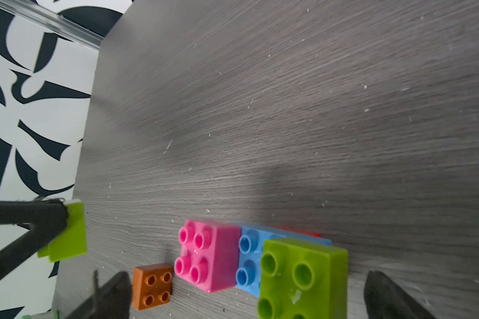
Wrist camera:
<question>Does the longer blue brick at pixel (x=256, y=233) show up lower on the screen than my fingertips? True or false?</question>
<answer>False.</answer>
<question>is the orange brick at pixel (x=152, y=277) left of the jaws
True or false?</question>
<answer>True</answer>
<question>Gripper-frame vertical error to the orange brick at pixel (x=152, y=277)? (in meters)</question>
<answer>The TCP, moving up or down in gripper coordinates to center on the orange brick at pixel (x=152, y=277), needs to go 0.125 m down.</answer>
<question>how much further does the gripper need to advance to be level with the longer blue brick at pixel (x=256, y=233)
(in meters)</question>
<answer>0.031 m in the pointing direction.</answer>
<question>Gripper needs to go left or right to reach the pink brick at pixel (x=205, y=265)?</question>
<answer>Left.</answer>
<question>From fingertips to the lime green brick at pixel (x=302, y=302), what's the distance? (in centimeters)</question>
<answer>The lime green brick at pixel (x=302, y=302) is 1.8 cm away.</answer>
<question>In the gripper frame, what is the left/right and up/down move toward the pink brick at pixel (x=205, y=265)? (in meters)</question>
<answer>To line the gripper up with the pink brick at pixel (x=205, y=265) in its own frame, it should move 0.028 m left and 0.025 m down.</answer>
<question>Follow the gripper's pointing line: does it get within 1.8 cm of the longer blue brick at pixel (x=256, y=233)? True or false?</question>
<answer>True</answer>
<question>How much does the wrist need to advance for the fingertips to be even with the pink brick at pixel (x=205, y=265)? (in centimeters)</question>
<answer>I'd say 2.7 cm.</answer>
